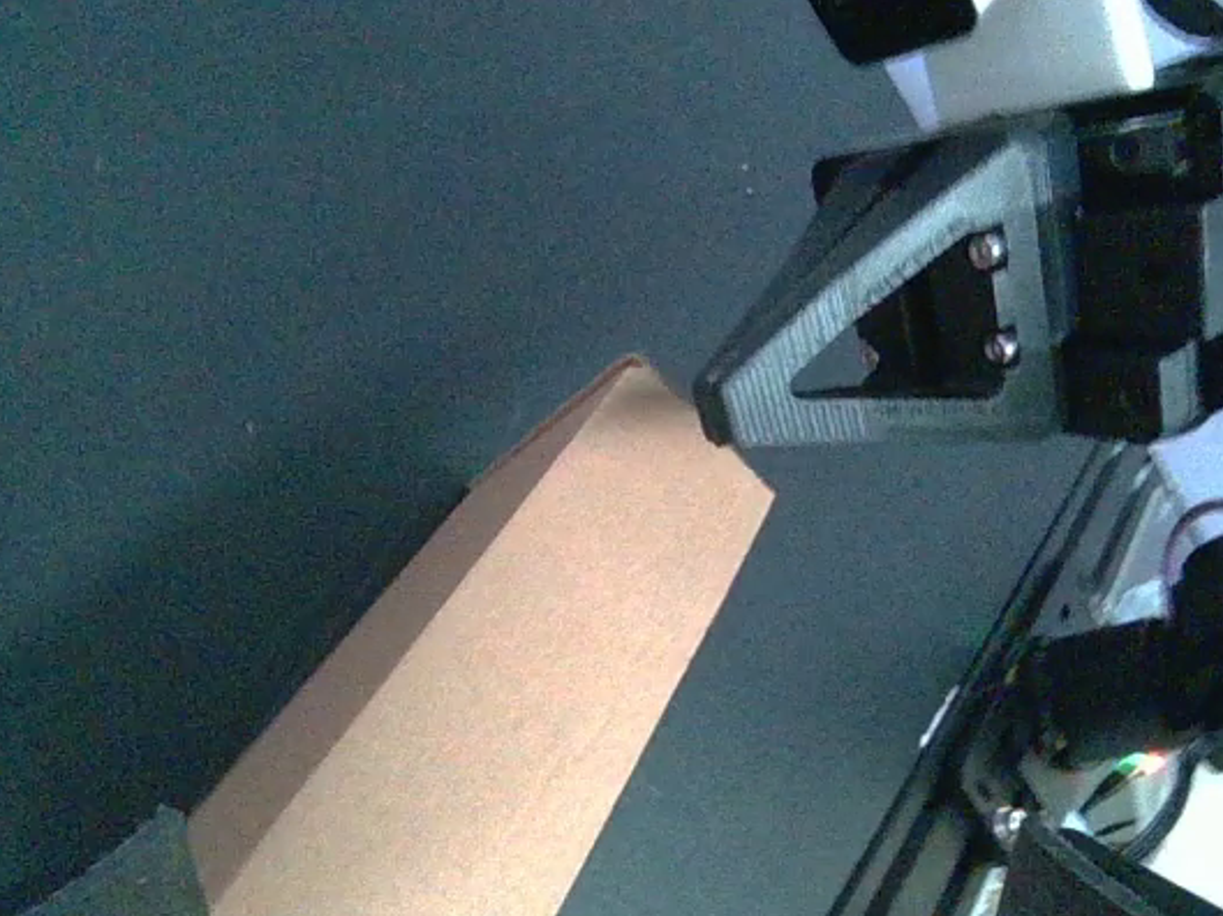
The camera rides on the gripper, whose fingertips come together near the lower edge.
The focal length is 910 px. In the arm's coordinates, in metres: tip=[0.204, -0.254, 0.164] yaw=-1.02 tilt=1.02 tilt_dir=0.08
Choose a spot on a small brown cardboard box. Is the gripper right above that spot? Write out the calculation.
Small brown cardboard box: at (391, 852)
Going straight down, the gripper lands at: (350, 900)
Error right in the image ≈ 0.006 m
Error up in the image ≈ 0.008 m
Image right, in the arm's axes = (cos(yaw), sin(yaw)) = (cos(-1.02), sin(-1.02)) = (0.523, -0.852)
Image up, in the arm's axes = (-sin(yaw), cos(yaw)) = (0.852, 0.523)
Move = error right × image right + error up × image up = 0.006 × (0.523, -0.852) + 0.008 × (0.852, 0.523) = (0.010, -0.001) m
Target = tip + move = (0.204, -0.254) + (0.010, -0.001) = (0.214, -0.255) m
Distance to move = √(0.010² + (-0.001)²) = 0.010 m
Lined up (within 0.02 m)? 0.010 < 0.02, so yes
